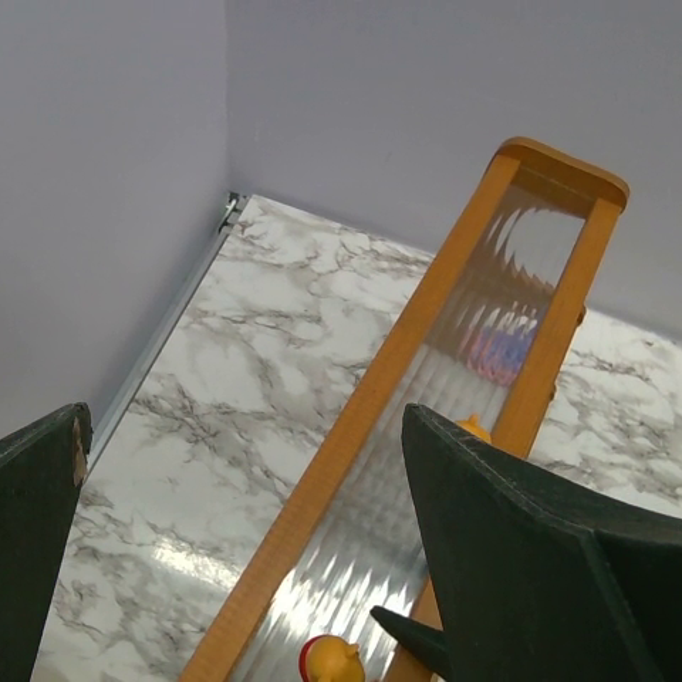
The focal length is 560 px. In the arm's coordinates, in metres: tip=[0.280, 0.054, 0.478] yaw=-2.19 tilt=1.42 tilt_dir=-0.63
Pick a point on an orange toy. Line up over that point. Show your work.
Orange toy: at (328, 659)
Going straight down, the gripper lands at: (229, 609)
Gap right in the picture ≈ 0.042 m
Gap up in the picture ≈ -0.052 m
Picture right, in the arm's axes = (cos(yaw), sin(yaw)) = (cos(-2.19), sin(-2.19)) = (-0.580, -0.814)
Picture up, in the arm's axes = (-sin(yaw), cos(yaw)) = (0.814, -0.580)
Move = gap right × picture right + gap up × picture up = 0.042 × (-0.580, -0.814) + (-0.052) × (0.814, -0.580) = (-0.067, -0.004) m
New position = tip + move = (0.280, 0.054) + (-0.067, -0.004) = (0.213, 0.050) m
Length of the move = √((-0.067)² + (-0.004)²) = 0.067 m
Lined up before the move (within 0.02 m)? 0.067 ≥ 0.02, so no
